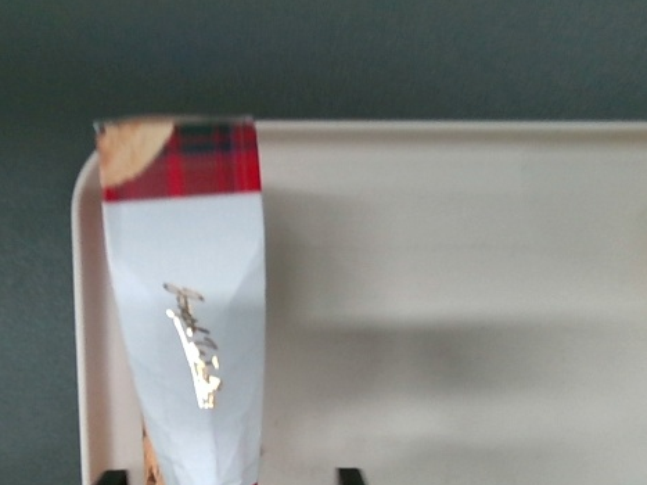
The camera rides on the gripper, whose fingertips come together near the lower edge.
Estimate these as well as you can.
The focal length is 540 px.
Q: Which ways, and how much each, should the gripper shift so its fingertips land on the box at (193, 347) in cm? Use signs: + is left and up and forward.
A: 0.5, 5.1, -3.3
